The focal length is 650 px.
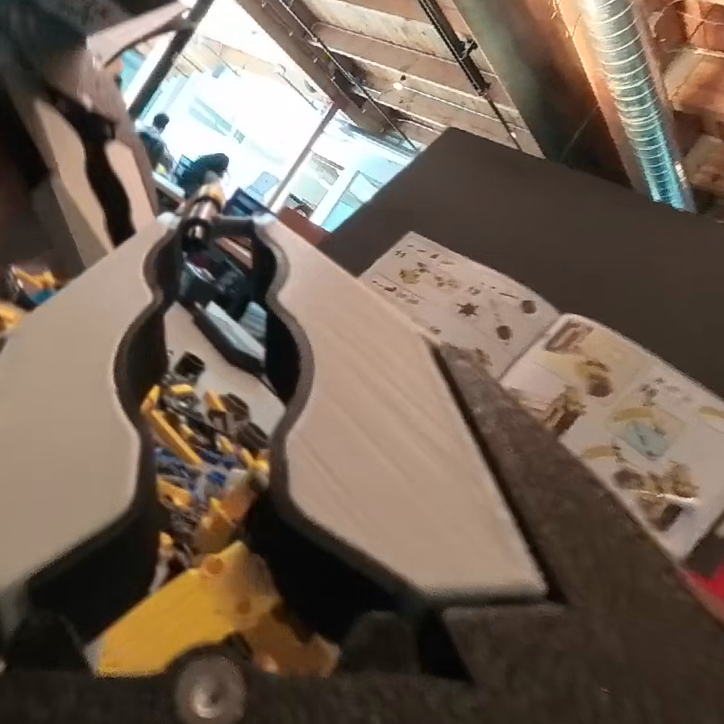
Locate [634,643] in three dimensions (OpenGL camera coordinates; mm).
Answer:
(23, -25, -70)

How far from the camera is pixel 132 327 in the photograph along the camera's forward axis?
3.69 inches

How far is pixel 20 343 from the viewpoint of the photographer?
8.8 cm

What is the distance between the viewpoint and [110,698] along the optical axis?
52 millimetres

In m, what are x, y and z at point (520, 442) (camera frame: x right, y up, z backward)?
(0.018, -0.009, -0.088)

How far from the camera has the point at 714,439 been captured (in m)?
0.582

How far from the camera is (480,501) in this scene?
3.15 inches

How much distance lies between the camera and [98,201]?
27.5 cm

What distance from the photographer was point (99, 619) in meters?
0.071

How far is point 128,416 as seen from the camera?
0.081 metres

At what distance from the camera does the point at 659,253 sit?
665 millimetres
